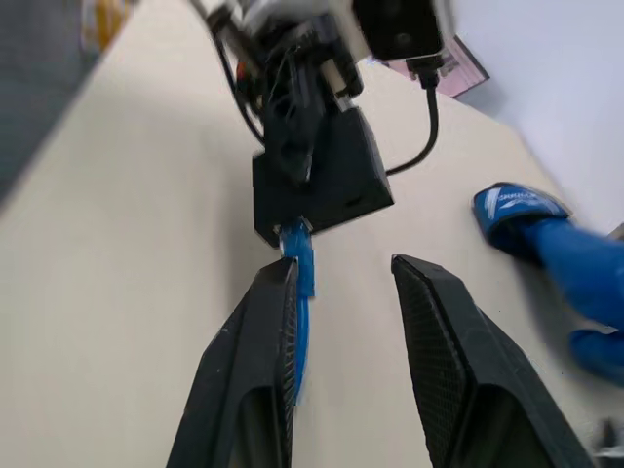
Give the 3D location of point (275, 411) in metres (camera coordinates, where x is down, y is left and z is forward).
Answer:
(0.029, 0.005, 0.061)

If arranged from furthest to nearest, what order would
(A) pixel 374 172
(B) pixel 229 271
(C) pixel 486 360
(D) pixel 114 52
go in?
1. (D) pixel 114 52
2. (B) pixel 229 271
3. (A) pixel 374 172
4. (C) pixel 486 360

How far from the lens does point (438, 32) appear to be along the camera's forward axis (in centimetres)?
18.0

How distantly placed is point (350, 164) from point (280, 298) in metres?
0.109

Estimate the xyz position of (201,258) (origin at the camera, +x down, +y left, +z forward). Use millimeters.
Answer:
(16, 68, 245)

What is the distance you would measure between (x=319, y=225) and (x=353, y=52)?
0.273ft

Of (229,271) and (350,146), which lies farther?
(229,271)

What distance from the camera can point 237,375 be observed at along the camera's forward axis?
0.061 meters

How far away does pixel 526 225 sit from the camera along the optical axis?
48.6cm

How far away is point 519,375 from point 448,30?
177 millimetres

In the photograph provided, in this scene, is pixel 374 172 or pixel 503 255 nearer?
pixel 374 172

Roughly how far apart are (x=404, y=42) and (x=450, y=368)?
164 mm

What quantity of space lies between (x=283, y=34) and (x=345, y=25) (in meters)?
0.029

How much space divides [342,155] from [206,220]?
0.129 meters

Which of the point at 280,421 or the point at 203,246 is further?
the point at 203,246

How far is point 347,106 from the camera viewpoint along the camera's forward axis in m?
0.191

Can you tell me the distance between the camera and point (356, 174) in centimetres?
16.9

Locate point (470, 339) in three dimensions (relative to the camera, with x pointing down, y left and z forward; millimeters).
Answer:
(18, -27, 65)

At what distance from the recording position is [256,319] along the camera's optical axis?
0.070 metres

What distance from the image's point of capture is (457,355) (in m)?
0.063

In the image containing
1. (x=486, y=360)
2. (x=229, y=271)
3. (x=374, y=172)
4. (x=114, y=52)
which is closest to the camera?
(x=486, y=360)

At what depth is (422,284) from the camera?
0.259 ft

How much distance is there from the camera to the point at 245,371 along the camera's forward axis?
61 mm
